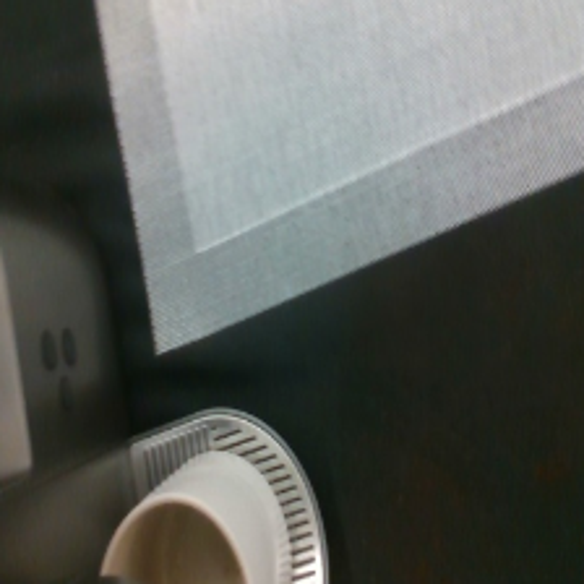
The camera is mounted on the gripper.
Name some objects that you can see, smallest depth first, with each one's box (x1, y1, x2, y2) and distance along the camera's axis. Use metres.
- white cup: [102, 451, 289, 584], 0.352 m
- silver coffee machine: [0, 190, 328, 584], 0.383 m

